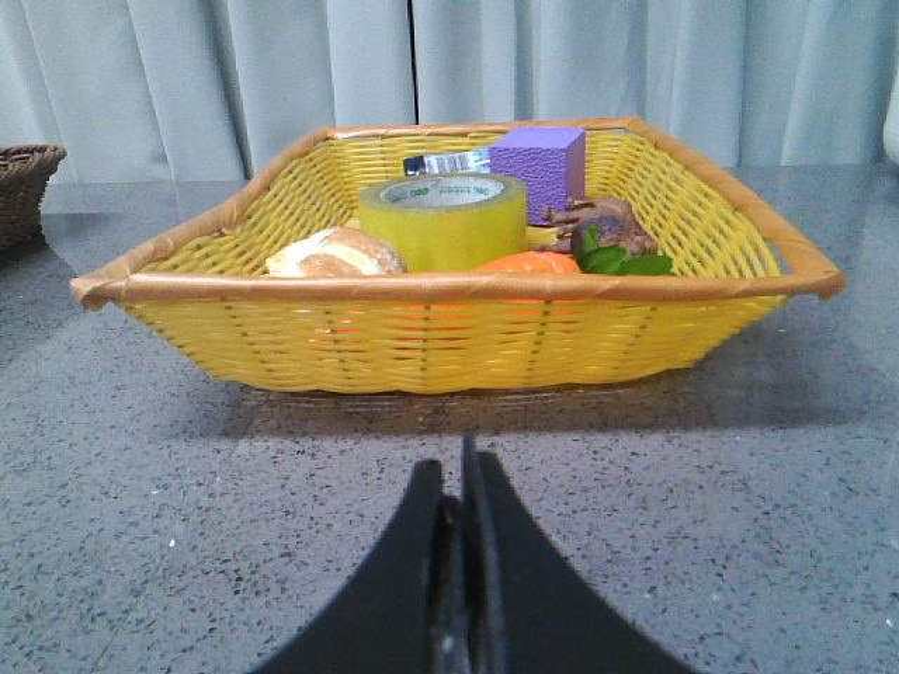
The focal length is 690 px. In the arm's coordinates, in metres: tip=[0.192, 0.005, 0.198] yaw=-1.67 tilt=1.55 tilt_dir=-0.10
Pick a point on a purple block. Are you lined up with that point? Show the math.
Purple block: pixel (541, 160)
Going straight down, the gripper lands: below the image
Offset right in the image ≈ 0.066 m
Offset up in the image ≈ 0.419 m
Image right, in the arm's axes = (cos(yaw), sin(yaw)) = (cos(-1.67), sin(-1.67)) = (-0.099, -0.995)
Image up, in the arm's axes = (-sin(yaw), cos(yaw)) = (0.995, -0.099)
Move = offset right · image right + offset up · image up = 0.066 · (-0.099, -0.995) + 0.419 · (0.995, -0.099) = (0.410, -0.107) m
Target = tip + move = (0.192, 0.005) + (0.410, -0.107) = (0.602, -0.102) m
Distance to move = √(0.410² + (-0.107)²) = 0.424 m
Lined up (within 0.02 m)? 0.424 ≥ 0.02, so no
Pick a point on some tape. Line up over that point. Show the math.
Tape: pixel (443, 219)
Going straight down, the gripper lands: below the image
Offset right in the image ≈ -0.007 m
Offset up in the image ≈ 0.301 m
Image right, in the arm's axes = (cos(yaw), sin(yaw)) = (cos(-1.67), sin(-1.67)) = (-0.099, -0.995)
Image up, in the arm's axes = (-sin(yaw), cos(yaw)) = (0.995, -0.099)
Move = offset right · image right + offset up · image up = -0.007 · (-0.099, -0.995) + 0.301 · (0.995, -0.099) = (0.300, -0.023) m
Target = tip + move = (0.192, 0.005) + (0.300, -0.023) = (0.492, -0.018) m
Distance to move = √(0.300² + (-0.023)²) = 0.301 m
Lined up to begin with (within 0.02 m)? 0.301 ≥ 0.02, so no
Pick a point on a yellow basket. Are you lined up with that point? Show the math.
Yellow basket: pixel (450, 344)
Going straight down, the gripper lands: below the image
Offset right in the image ≈ -0.004 m
Offset up in the image ≈ 0.154 m
Image right, in the arm's axes = (cos(yaw), sin(yaw)) = (cos(-1.67), sin(-1.67)) = (-0.099, -0.995)
Image up, in the arm's axes = (-sin(yaw), cos(yaw)) = (0.995, -0.099)
Move = offset right · image right + offset up · image up = -0.004 · (-0.099, -0.995) + 0.154 · (0.995, -0.099) = (0.154, -0.011) m
Target = tip + move = (0.192, 0.005) + (0.154, -0.011) = (0.346, -0.006) m
Distance to move = √(0.154² + (-0.011)²) = 0.154 m
Lined up (within 0.02 m)? 0.154 ≥ 0.02, so no
